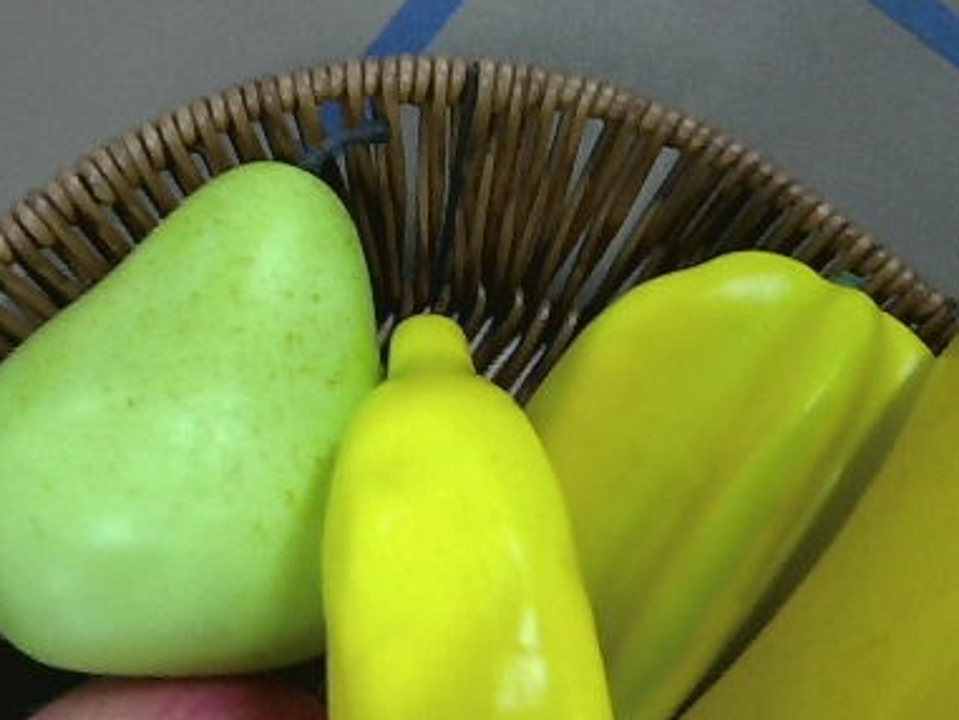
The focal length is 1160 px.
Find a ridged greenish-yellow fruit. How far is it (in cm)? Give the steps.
Location: (718, 424)
Endpoints: (544, 380), (790, 561)
Size in pixels = sqrt((790 - 544)^2 + (561 - 380)^2) = 305 px
Physical size ≈ 4.8 cm
Distance from the camera = focal length * physical size / size in pixels = 1160 * 4.8 / 305 = 18.3 cm
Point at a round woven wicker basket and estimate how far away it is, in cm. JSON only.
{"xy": [592, 185], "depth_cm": 22.8}
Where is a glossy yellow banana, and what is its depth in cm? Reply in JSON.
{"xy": [469, 625], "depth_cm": 14.0}
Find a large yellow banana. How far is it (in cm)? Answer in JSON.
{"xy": [945, 577], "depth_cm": 14.9}
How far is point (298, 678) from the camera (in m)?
0.183
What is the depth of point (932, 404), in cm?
16.9
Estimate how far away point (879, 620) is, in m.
0.152
